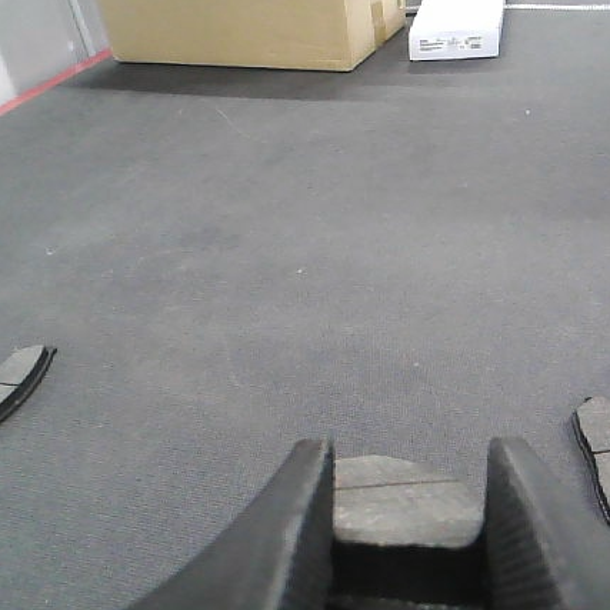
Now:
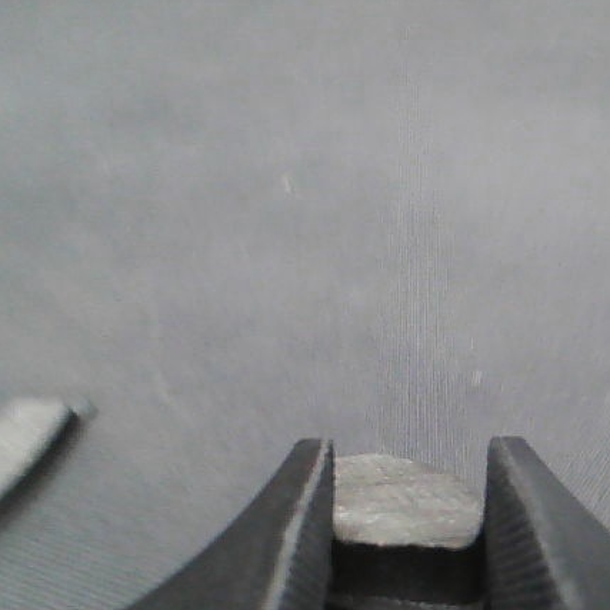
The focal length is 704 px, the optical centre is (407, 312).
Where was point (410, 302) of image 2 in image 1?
[377, 330]
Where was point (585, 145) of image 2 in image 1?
[483, 244]
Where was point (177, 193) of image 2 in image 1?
[230, 279]
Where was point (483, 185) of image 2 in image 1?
[421, 267]
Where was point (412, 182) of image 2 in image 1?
[377, 267]
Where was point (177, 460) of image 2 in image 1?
[245, 412]
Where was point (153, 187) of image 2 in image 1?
[214, 276]
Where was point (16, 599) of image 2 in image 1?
[160, 478]
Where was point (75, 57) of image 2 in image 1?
[151, 202]
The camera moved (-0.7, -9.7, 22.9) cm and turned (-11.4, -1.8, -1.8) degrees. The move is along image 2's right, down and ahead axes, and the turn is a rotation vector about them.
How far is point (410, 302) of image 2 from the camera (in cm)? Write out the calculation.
In image 1: (377, 330)
Lens distortion: small
With the camera's turn undone = (377, 330) rotated by (11.4, 1.8, 1.8) degrees = (401, 188)
Shift in y = 188 - 302 = -114 px
Pixels from centre = 188 - 312 = -124 px
Depth = (focal length × move down - pixels from centre × move ahead) / shift = (704 × (-9.7) - (-124) × 22.9) / (-114) = (-6828.8 - (-2839.6)) / (-114) = -3989.2 / (-114) = 35.0 cm
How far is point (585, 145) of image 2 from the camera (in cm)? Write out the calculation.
In image 1: (483, 244)
Lens distortion: small
With the camera's turn undone = (483, 244) rotated by (11.4, 1.8, 1.8) degrees = (514, 100)
Shift in x = 514 - 585 = -71 px
Pixels from centre = 514 - 407 = 107 px
Depth = (focal length × move right - pixels from centre × move ahead) / shift = (704 × (-0.7) - 107 × 22.9) / (-71) = (-492.8 - 2450.3) / (-71) = -2943.1 / (-71) = 41.5 cm
